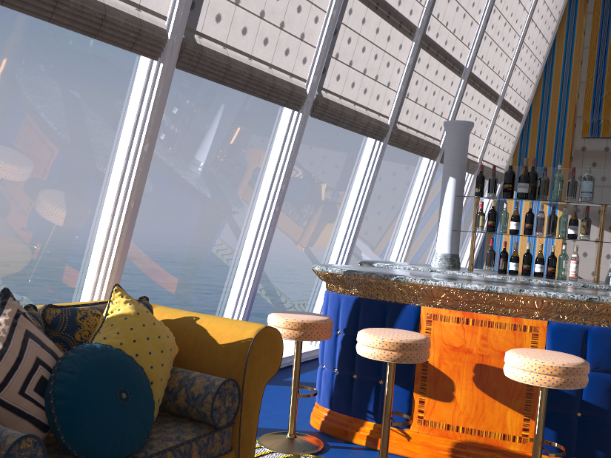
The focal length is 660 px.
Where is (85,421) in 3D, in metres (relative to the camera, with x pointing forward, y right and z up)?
(2.25, -0.76, -0.66)

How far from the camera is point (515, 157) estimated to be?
10.1 m

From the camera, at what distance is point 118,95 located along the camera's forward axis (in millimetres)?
23710

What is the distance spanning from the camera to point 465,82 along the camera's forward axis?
7473 mm

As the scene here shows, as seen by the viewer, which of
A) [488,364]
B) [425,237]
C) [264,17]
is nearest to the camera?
[488,364]

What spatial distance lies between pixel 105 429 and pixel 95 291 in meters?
1.74

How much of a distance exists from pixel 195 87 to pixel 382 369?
2250cm

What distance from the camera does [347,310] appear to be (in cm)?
407

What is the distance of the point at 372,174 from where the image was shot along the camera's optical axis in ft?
20.7

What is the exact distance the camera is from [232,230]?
25.9 metres

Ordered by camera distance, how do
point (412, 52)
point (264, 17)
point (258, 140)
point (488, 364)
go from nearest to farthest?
point (488, 364), point (264, 17), point (412, 52), point (258, 140)

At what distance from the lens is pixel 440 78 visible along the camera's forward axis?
6944mm

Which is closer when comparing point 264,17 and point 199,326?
point 199,326

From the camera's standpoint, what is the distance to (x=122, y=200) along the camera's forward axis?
12.5ft

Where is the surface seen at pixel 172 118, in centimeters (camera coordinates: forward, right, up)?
(2454, -493, 407)

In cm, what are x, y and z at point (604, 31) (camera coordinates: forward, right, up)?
(940, 424, 280)

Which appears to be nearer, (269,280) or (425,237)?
(269,280)

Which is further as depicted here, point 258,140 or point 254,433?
point 258,140

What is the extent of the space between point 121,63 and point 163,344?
22.9 meters

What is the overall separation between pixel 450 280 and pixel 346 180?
24.5 metres

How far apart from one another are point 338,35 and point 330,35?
0.16 m

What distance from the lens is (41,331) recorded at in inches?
95.4

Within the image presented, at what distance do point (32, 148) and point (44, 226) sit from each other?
260 cm
